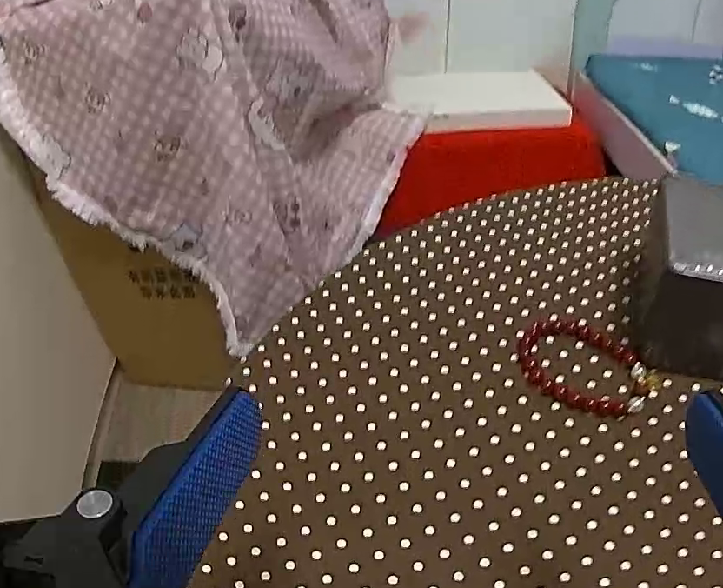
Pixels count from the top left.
**Let me know the depth of the surface at 591,464. Give it in cm.**
21.5 cm

**distance camera the surface at 525,314
Give it in cm.**
29.1 cm

**I'd like to know the distance between the surface at 525,314 and the surface at 595,266. Give it in cm.**
6.4 cm

**Distance, the surface at 322,543 to the surface at 591,464 in cm?**
12.2 cm

**Distance of the surface at 322,543 from the lens in cm?**
20.6 cm

